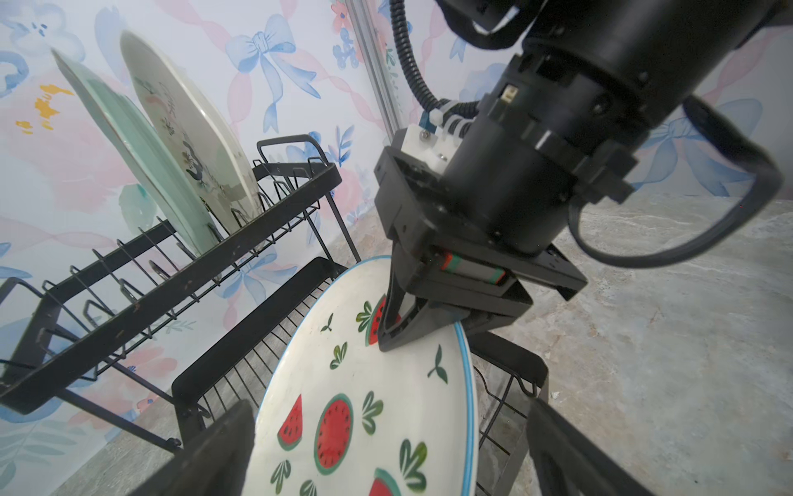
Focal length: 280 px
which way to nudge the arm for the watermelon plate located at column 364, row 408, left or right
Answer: left
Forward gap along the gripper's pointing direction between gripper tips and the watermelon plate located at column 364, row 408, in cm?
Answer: approximately 5.2 centimeters
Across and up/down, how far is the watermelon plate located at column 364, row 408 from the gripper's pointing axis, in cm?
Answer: left 1.4 centimeters; down 6.8 centimeters
